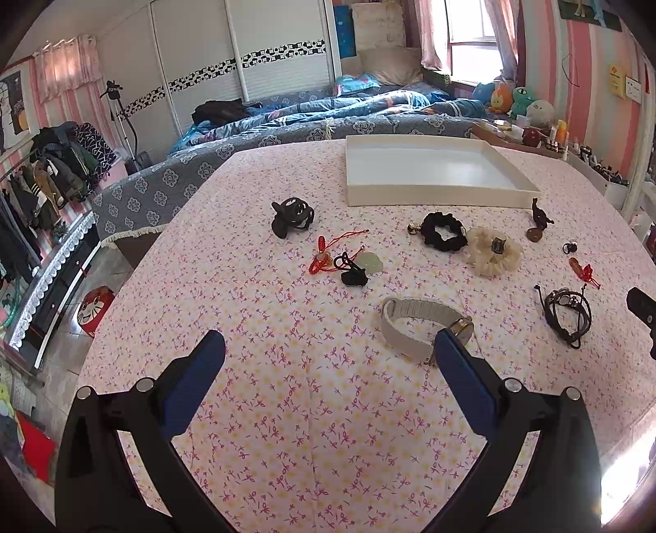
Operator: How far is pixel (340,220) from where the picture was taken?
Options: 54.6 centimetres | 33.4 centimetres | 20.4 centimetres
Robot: 33.4 centimetres
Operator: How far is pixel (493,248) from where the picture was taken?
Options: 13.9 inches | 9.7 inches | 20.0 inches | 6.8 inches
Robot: 9.7 inches
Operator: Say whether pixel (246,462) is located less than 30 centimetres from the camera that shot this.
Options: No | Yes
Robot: Yes
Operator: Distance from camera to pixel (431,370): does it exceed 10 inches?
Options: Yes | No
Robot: No
